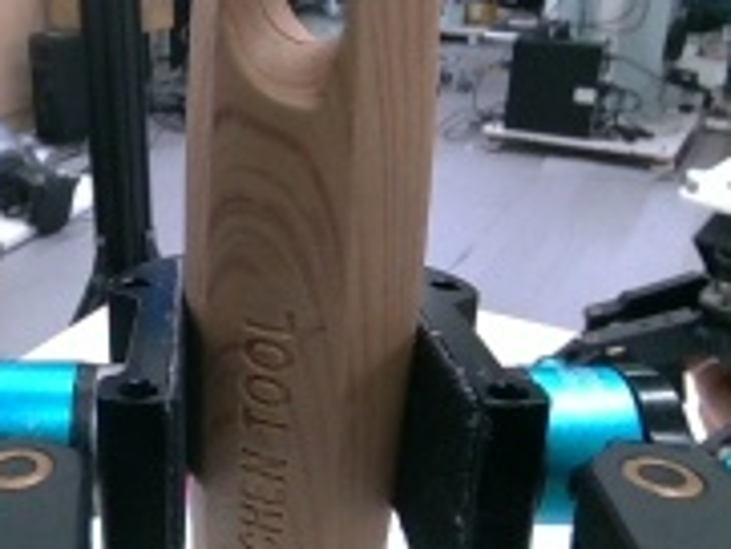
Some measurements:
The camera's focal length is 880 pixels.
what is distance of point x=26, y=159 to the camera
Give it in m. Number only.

2.43

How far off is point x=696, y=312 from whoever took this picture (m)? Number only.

0.42

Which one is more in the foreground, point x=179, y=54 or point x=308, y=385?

point x=308, y=385

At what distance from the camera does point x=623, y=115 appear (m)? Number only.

3.42

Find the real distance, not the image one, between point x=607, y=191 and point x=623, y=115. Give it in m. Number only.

0.53

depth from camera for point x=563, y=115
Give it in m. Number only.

3.25

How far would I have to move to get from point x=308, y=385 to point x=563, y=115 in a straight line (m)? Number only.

3.28

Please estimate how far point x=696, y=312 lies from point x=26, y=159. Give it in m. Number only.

2.34

